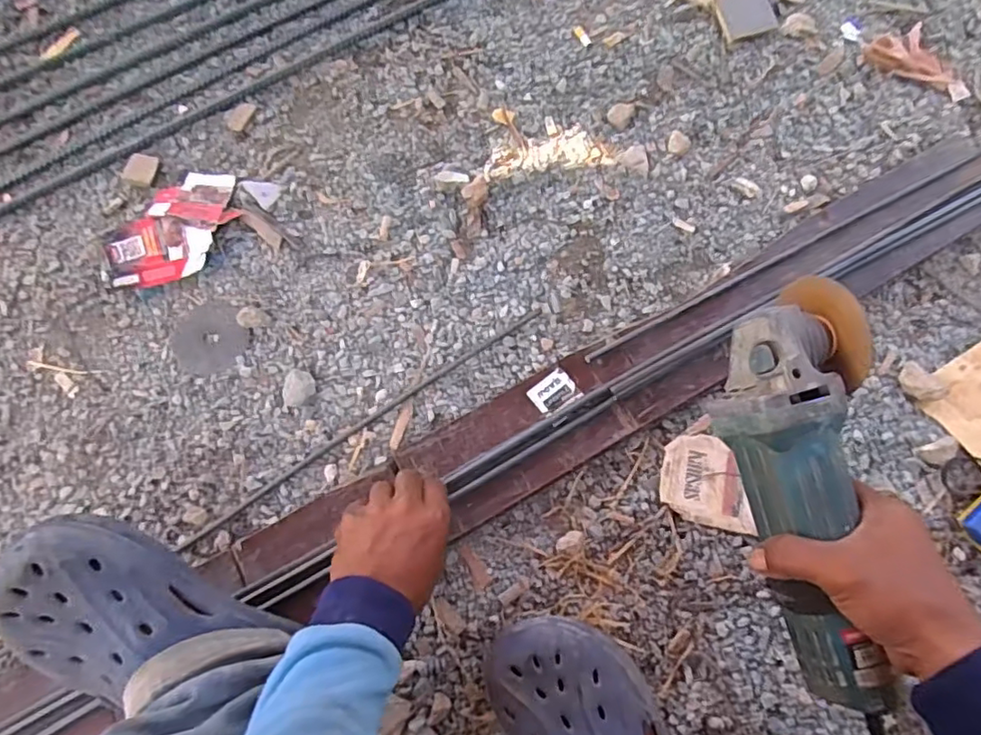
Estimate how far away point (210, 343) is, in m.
0.588
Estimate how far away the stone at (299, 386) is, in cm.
57.0
